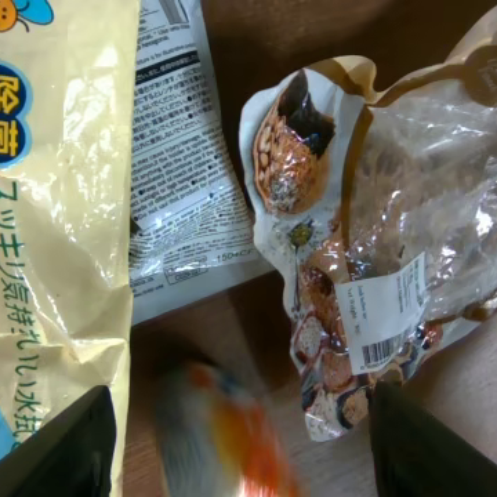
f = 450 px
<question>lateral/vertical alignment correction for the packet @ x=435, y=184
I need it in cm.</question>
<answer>Along its own axes, the gripper should go toward the packet @ x=435, y=184 by 7.2 centimetres right and 2.0 centimetres up.</answer>
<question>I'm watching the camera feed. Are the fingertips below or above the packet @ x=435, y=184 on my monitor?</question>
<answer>In the camera image, the fingertips are below the packet @ x=435, y=184.</answer>
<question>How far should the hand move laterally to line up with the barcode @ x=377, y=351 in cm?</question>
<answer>To line the gripper up with the barcode @ x=377, y=351, it needs to move 5.6 centimetres right.</answer>
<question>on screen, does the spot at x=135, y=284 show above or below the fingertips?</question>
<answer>In the image, the spot at x=135, y=284 is above the fingertips.</answer>
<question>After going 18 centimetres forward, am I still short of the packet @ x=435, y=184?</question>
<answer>no</answer>
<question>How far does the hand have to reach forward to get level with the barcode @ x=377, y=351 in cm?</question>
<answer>Ignoring sideways offset, the barcode @ x=377, y=351 is ahead of the fingertips along the gripper's axis by 7.9 centimetres.</answer>
